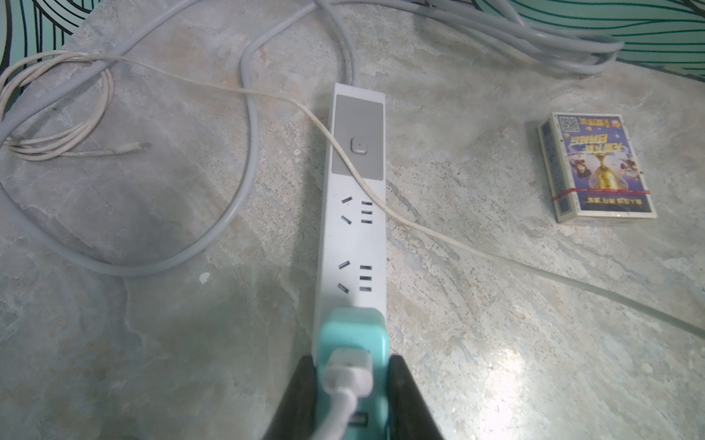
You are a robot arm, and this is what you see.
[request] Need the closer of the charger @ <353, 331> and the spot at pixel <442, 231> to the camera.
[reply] charger @ <353, 331>
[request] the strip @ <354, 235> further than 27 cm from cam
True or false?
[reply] false
